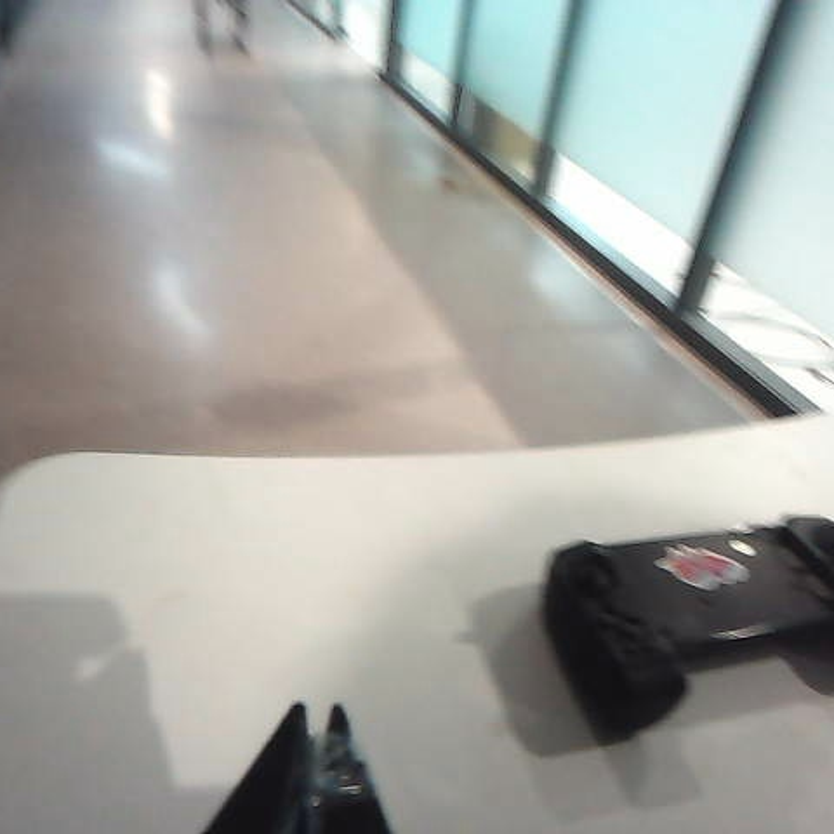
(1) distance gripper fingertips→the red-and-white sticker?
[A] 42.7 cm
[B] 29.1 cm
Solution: A
